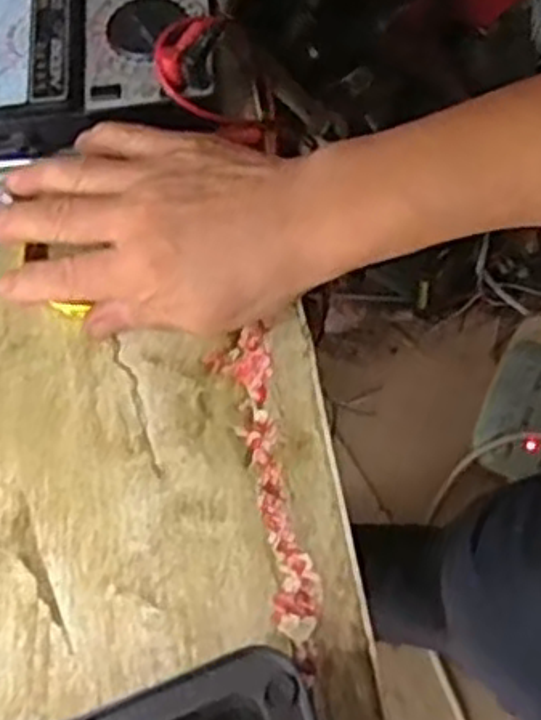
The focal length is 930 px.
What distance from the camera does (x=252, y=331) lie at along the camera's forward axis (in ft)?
1.608

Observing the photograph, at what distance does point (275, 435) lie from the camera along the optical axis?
47.2cm

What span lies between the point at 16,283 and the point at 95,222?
2.03 inches

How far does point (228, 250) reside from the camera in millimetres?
448

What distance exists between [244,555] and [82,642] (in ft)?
0.251

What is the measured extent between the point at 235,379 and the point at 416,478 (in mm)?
496

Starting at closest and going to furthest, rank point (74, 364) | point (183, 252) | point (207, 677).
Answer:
point (207, 677)
point (183, 252)
point (74, 364)

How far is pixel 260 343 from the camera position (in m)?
0.489

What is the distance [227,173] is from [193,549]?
0.581 ft

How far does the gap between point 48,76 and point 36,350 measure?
0.148m

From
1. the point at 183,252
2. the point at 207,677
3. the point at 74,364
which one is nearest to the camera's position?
the point at 207,677

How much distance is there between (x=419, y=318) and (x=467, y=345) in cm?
6.1

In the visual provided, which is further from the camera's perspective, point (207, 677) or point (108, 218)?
point (108, 218)

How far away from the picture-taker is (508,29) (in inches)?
39.33

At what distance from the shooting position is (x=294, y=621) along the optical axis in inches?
17.42

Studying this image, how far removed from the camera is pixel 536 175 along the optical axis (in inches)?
15.82

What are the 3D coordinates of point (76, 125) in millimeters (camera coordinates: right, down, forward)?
(-106, -130, 516)

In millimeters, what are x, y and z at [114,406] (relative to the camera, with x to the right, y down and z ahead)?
(-75, 20, 487)

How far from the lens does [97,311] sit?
0.484m

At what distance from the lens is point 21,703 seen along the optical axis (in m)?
0.443

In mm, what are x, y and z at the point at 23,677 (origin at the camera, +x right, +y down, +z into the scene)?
(-102, 132, 446)

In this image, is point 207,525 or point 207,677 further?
point 207,525
